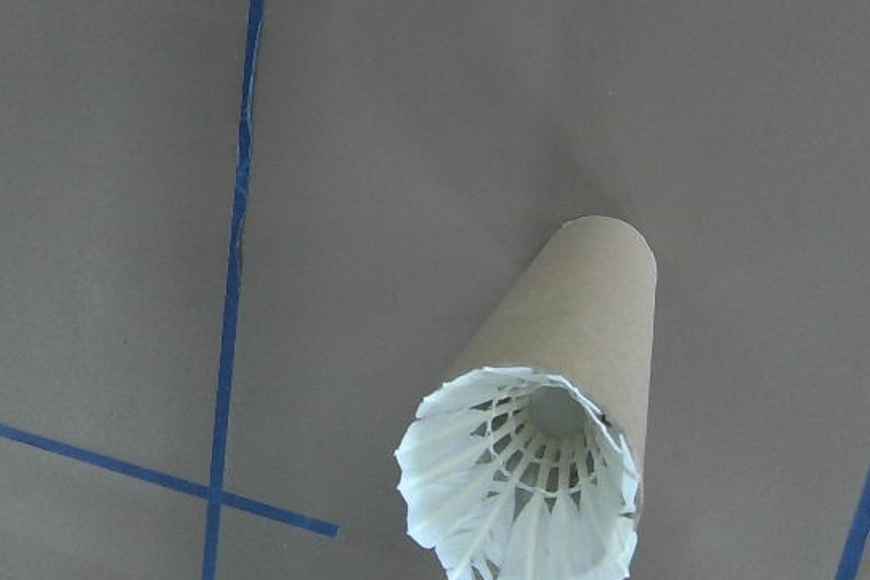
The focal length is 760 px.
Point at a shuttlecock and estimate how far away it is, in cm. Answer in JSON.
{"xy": [520, 457], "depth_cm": 25.8}
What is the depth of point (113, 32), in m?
0.470
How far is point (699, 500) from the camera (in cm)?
43.7
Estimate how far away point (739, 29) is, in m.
0.385
